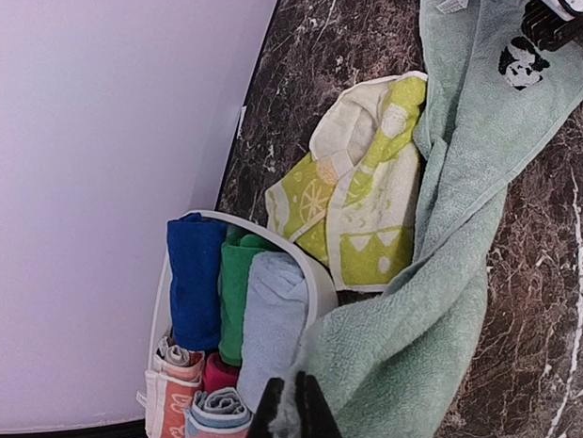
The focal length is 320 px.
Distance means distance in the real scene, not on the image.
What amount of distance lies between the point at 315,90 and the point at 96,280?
0.42m

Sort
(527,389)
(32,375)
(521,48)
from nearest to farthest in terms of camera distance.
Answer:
1. (527,389)
2. (521,48)
3. (32,375)

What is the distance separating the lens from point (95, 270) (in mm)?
412

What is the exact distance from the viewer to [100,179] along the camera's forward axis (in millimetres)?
395

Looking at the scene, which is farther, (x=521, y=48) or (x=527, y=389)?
(x=521, y=48)

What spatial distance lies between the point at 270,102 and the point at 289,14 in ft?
0.57

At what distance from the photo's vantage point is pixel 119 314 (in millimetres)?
451

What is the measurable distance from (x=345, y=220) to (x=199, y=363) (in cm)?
26.1

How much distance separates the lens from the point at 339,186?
327mm

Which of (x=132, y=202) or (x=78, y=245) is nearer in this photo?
(x=78, y=245)

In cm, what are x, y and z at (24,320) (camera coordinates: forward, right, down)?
(33.5, -38.0, 14.6)

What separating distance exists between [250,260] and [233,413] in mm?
169

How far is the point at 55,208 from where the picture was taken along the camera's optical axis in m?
0.35

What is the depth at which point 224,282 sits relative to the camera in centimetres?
34.8

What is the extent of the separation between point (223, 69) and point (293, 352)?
17.70 inches

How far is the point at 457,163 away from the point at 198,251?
0.27 meters

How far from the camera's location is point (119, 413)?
467 mm

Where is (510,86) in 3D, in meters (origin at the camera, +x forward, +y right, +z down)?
(0.240, 0.208, -0.125)

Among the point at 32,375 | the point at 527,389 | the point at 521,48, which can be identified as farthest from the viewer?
the point at 32,375

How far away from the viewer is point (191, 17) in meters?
0.43

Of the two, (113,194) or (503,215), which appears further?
(113,194)

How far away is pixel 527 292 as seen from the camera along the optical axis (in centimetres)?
22.2

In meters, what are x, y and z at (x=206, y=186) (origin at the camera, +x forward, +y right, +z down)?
(0.528, -0.143, -0.055)
